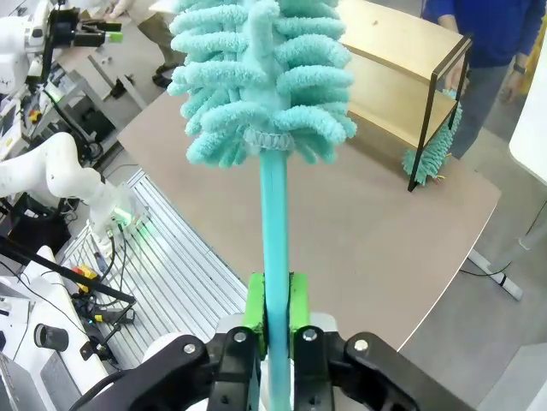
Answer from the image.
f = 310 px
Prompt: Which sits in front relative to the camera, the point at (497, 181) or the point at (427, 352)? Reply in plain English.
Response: The nearer one is the point at (427, 352).

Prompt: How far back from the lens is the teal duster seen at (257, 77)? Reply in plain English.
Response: I'd say 0.093 m.

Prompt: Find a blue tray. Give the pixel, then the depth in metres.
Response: I can't find the blue tray in this picture.

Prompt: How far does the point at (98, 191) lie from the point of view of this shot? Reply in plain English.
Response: Maybe 0.926 m.

